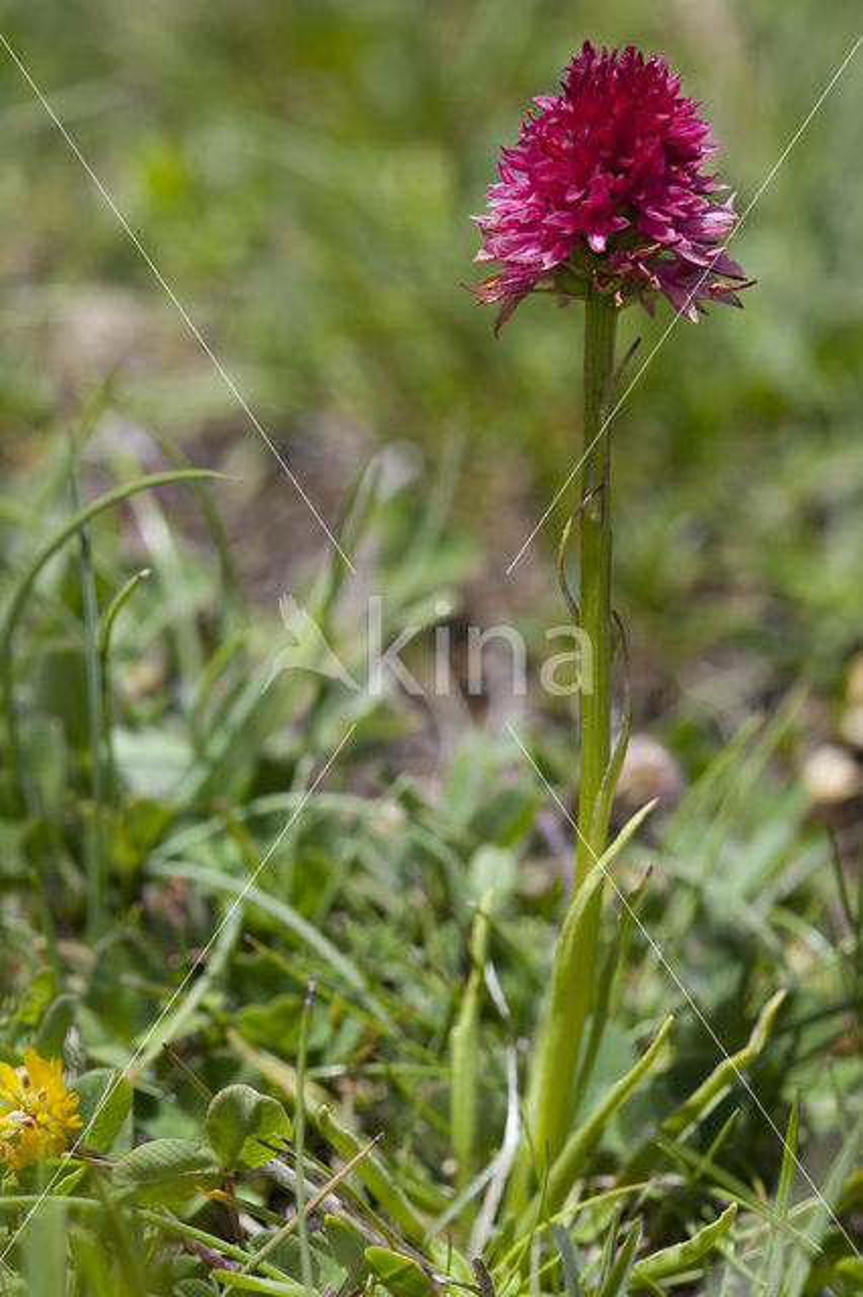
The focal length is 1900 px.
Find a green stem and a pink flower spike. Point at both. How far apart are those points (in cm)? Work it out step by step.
Green stem: at (590, 773), depth ≈ 21.8 cm
Pink flower spike: at (610, 195), depth ≈ 20.1 cm
Difference in the image plane ≈ 6.2 cm
Depth difference = 21.8 − 20.1 = 1.7 cm
Distance = √(difference in the image plane² + depth difference²) = √(6.2² + 1.7²) = 6.4 cm
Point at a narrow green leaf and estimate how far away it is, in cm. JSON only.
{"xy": [468, 1050], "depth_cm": 23.6}
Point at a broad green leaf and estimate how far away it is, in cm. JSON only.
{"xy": [592, 1133], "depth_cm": 22.2}
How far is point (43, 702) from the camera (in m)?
0.289
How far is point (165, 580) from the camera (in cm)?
32.5
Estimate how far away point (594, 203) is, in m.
0.198
